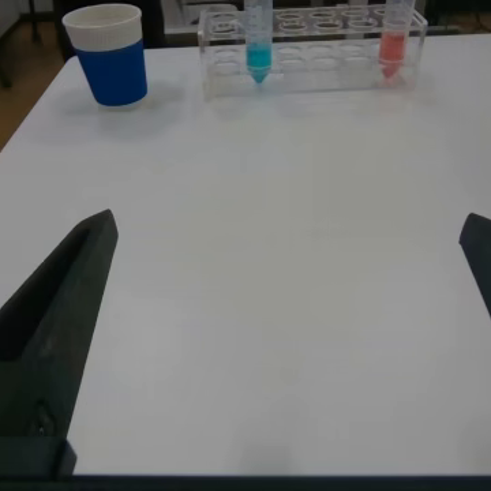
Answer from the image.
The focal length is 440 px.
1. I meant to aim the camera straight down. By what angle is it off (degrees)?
46
